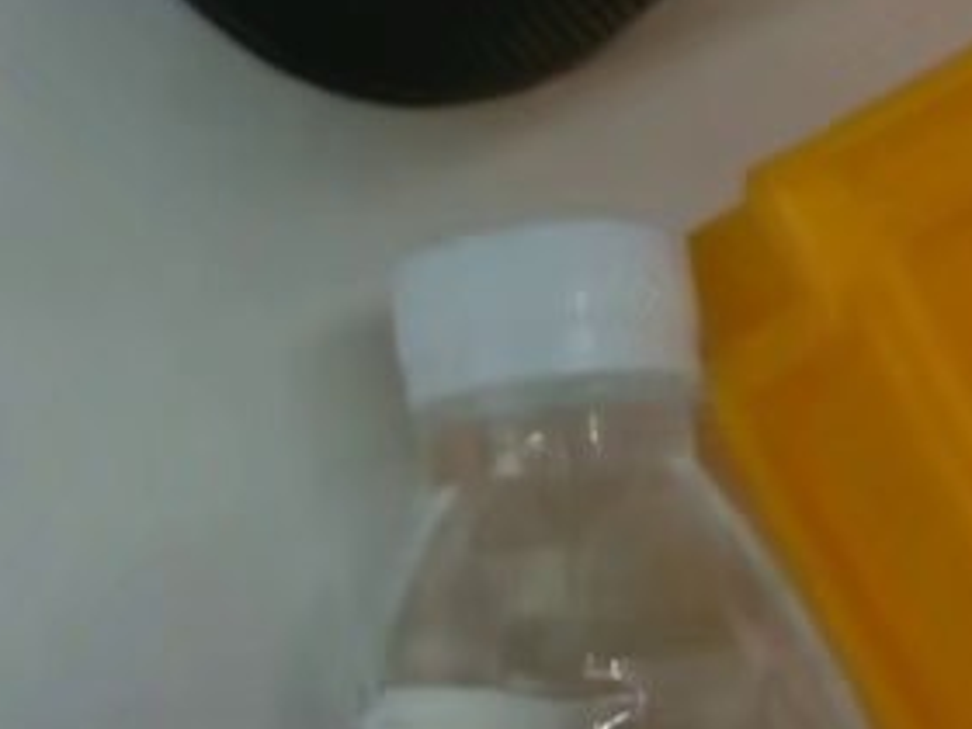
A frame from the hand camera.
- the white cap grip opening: 1.5cm
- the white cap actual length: 3.0cm
